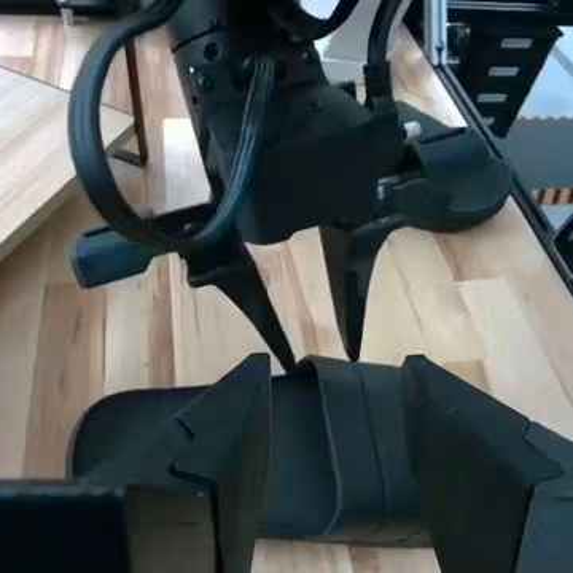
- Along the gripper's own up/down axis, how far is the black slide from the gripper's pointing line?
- Just 5.1in down.
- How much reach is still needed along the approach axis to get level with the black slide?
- Something like 4.3in.
